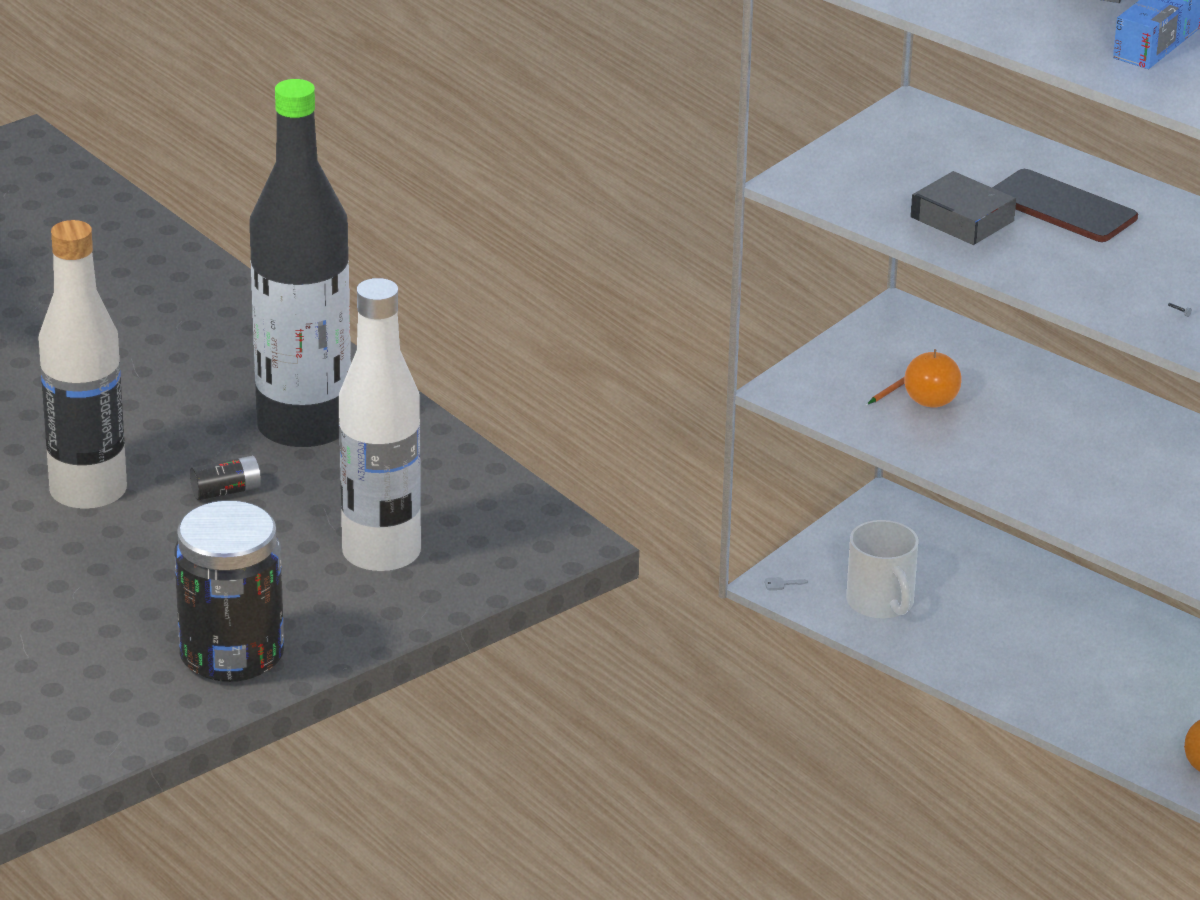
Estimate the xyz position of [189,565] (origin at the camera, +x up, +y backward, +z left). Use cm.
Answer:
(-8.2, -279.4, 29.3)

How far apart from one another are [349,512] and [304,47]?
2.75 m

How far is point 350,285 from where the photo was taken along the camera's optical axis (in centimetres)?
506.1

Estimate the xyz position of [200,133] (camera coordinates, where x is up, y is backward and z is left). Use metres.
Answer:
(0.436, -5.392, 0.551)

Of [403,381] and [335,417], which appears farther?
[335,417]

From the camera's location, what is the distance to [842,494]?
184.15 inches

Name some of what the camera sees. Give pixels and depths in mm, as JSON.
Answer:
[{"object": "jar", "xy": [229, 591], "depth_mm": 2791}]

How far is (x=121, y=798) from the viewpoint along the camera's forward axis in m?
2.75

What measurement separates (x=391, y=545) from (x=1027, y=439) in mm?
1471

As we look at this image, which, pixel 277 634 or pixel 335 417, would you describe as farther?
pixel 335 417

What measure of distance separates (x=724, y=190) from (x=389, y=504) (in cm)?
241.0

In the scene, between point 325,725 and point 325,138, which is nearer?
point 325,725

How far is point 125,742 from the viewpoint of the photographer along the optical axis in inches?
109.45

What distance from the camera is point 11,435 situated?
3.11 m

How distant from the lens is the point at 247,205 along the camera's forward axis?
17.156ft

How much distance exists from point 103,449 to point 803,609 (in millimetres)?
1593

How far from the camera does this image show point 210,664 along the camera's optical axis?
282.8 cm

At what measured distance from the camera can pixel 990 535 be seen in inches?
180.75
